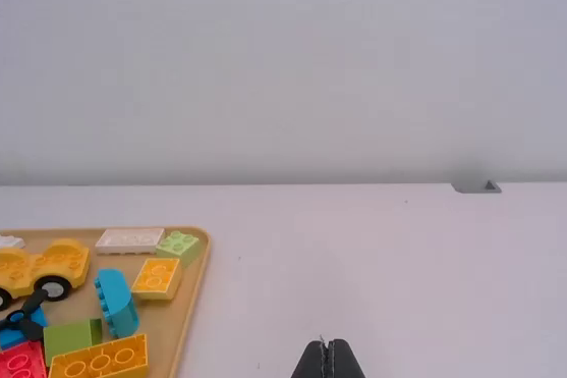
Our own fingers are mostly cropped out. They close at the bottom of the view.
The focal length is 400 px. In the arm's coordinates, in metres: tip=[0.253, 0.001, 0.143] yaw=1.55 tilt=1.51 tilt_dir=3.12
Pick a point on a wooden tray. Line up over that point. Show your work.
Wooden tray: pixel (164, 363)
Where the gripper would land: below the picture
Error right in the picture ≈ -0.122 m
Error up in the picture ≈ 0.147 m
Picture right, in the arm's axes = (cos(yaw), sin(yaw)) = (cos(1.55), sin(1.55)) = (0.021, 1.000)
Picture up, in the arm's axes = (-sin(yaw), cos(yaw)) = (-1.000, 0.021)
Move = error right × picture right + error up × picture up = -0.122 × (0.021, 1.000) + 0.147 × (-1.000, 0.021) = (-0.150, -0.119) m
Goal = tip + move = (0.253, 0.001) + (-0.150, -0.119) = (0.103, -0.118) m
Length of the move = √((-0.150)² + (-0.119)²) = 0.191 m
Lined up before moving (within 0.02 m)? 0.191 ≥ 0.02, so no
